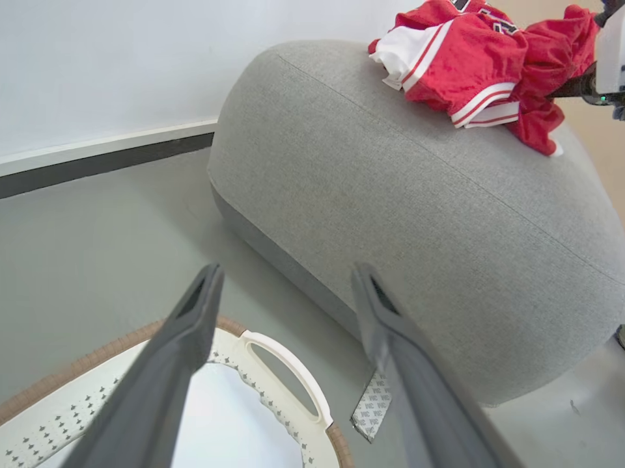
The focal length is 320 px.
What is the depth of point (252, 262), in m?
0.587
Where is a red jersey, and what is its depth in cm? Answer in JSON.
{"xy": [448, 59], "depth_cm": 31.7}
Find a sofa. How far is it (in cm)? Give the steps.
Location: (415, 214)
Endpoints: (224, 105), (623, 317)
Size in the image = sqrt((623 - 224)**2 + (317 - 105)**2) = 452 px
Physical size ~ 53.5 cm
Depth = focal length * physical size / size in the image = 320 * 53.5 / 452 = 37.9 cm
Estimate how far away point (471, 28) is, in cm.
31.8
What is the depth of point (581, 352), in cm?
32.8
